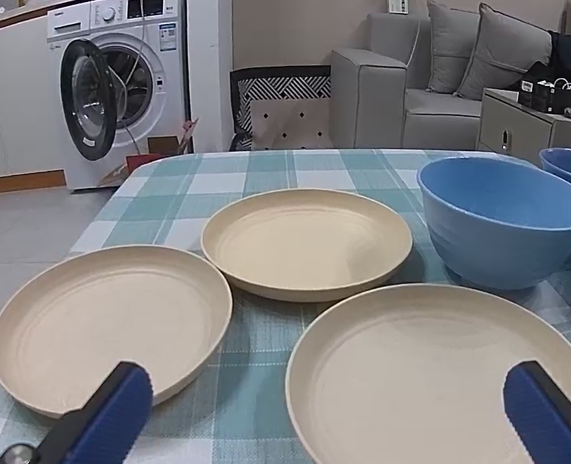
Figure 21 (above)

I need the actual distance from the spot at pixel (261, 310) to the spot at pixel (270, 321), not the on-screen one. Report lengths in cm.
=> 1.7 centimeters.
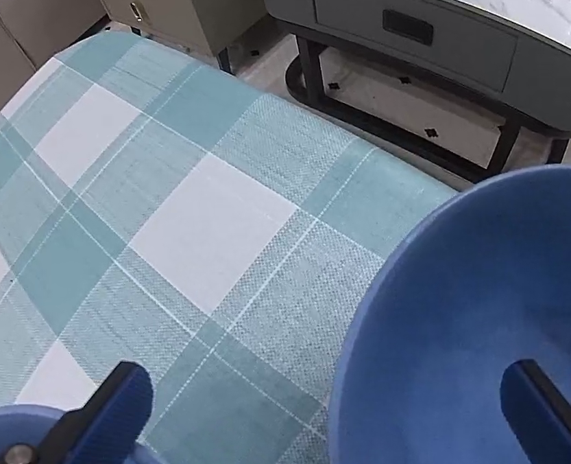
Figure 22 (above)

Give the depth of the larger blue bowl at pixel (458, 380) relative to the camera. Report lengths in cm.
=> 15.1 centimeters.
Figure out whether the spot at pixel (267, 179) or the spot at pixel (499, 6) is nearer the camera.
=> The spot at pixel (267, 179).
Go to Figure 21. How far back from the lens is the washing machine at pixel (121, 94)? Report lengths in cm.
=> 141.6 centimeters.
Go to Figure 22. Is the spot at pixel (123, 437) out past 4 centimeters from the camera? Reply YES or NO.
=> YES.
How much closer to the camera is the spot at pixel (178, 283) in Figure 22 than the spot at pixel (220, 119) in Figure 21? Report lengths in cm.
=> 148.7 centimeters.
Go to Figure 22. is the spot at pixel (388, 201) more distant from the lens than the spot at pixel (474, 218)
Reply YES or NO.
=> YES.
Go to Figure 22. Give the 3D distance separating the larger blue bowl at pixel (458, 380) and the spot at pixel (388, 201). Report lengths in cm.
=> 10.7 centimeters.
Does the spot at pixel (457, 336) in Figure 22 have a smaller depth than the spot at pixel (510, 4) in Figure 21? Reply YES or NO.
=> YES.
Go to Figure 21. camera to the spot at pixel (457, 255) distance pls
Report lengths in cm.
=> 32.2 centimeters.
